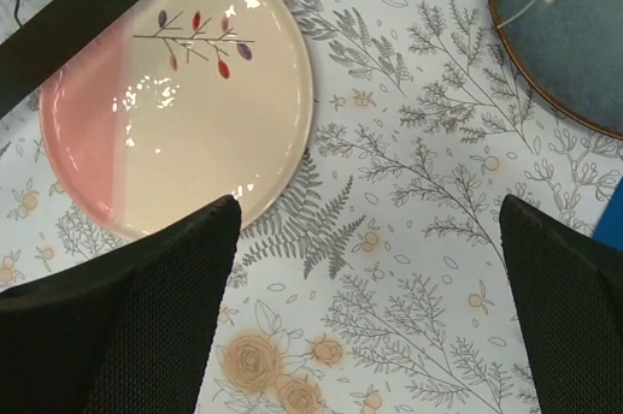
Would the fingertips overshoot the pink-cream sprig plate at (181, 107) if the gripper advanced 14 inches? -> Yes.
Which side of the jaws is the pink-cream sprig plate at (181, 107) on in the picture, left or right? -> Left.
